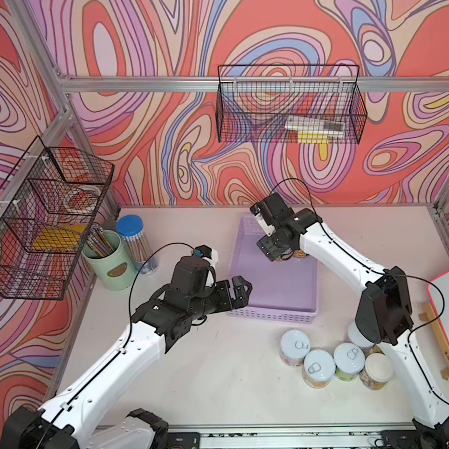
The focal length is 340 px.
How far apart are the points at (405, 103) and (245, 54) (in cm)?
47.5
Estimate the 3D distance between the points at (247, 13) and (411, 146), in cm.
62.6
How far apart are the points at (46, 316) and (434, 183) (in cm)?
127.1
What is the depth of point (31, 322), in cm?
83.3
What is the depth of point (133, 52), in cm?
86.6
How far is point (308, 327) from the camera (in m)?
0.936
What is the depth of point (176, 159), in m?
1.117
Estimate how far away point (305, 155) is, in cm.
111.3
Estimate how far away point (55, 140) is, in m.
0.863
